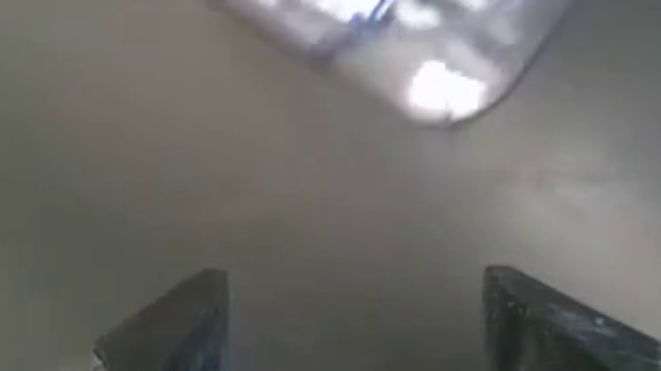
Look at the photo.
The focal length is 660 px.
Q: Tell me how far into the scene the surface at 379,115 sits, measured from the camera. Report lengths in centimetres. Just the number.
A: 23.9
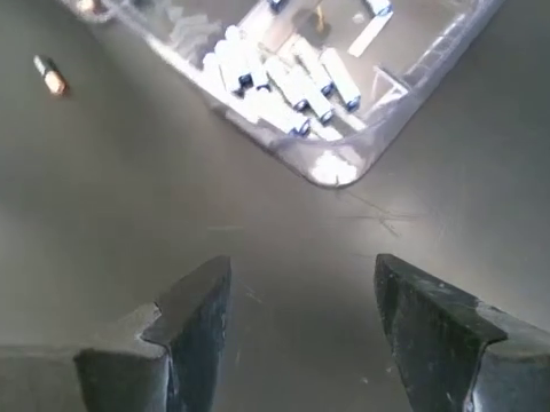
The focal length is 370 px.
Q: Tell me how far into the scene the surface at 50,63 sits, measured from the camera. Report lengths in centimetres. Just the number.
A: 33.4
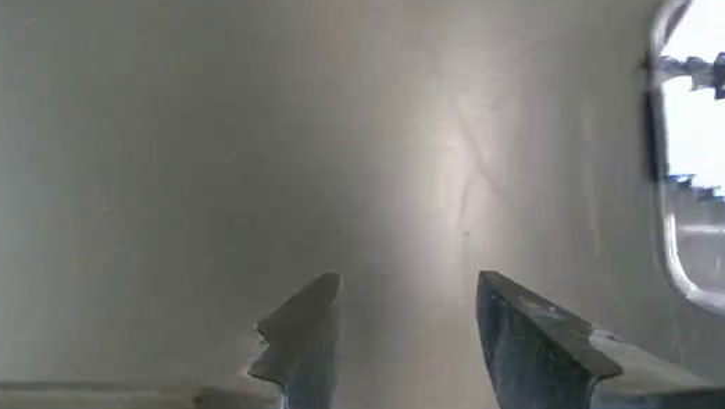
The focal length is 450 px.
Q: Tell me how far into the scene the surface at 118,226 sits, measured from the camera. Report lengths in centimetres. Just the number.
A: 19.2
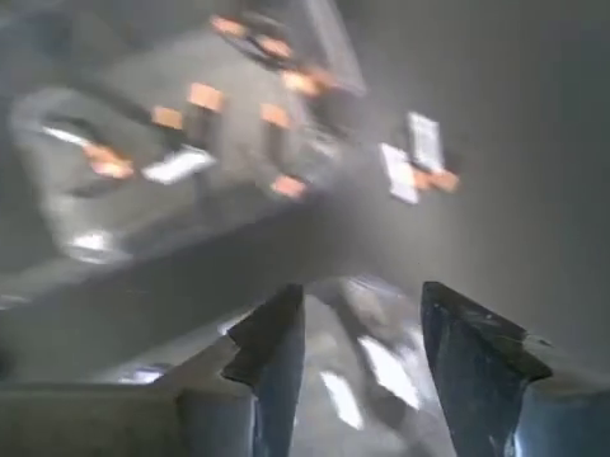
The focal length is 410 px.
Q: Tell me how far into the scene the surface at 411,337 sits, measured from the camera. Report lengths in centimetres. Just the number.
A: 34.1
